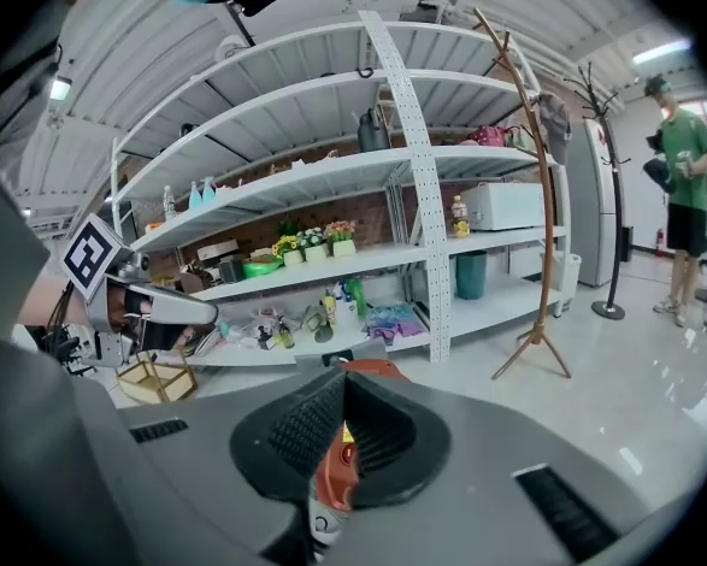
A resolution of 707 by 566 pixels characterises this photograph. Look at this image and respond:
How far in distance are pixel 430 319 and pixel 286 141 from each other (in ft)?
4.58

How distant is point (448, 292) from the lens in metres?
0.79

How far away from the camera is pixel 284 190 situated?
34.58 inches

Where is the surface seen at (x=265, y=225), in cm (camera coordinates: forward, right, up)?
(132.8, -69.8, 45.6)

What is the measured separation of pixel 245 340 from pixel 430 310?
1.07 metres

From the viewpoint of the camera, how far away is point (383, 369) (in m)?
0.36

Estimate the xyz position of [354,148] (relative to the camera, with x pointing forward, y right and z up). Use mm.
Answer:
(1173, 13, 996)

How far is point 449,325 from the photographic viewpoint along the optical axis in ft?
2.73

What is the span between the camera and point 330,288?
4.690 feet

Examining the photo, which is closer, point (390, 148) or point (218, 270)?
point (390, 148)

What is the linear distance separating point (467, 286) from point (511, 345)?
43.5 centimetres

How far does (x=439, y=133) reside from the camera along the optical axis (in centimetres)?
111.0

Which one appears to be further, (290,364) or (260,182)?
(290,364)

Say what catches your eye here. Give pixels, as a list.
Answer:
- brown wooden coat stand [549,240]

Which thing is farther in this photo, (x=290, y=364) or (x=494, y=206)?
(x=290, y=364)

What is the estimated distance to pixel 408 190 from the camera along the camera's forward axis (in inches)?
48.55

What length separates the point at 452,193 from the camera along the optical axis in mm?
1254

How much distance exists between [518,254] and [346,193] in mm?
1583
